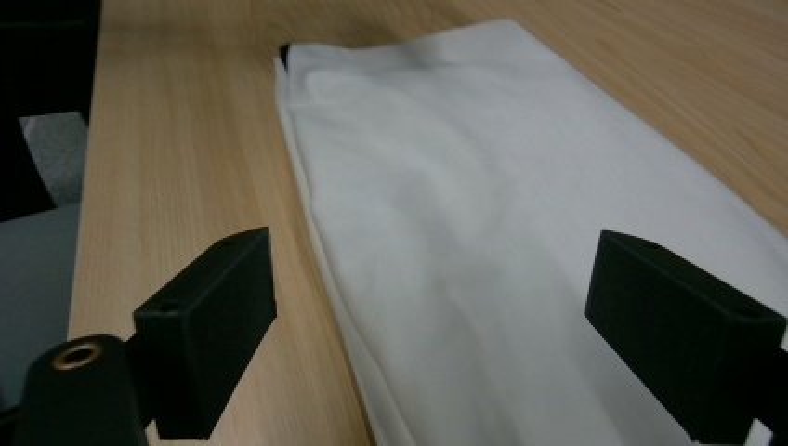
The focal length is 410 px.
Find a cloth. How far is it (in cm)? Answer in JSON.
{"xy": [465, 168], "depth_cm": 21.0}
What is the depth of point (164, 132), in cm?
23.3
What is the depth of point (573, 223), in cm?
18.6
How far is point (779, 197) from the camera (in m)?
0.20
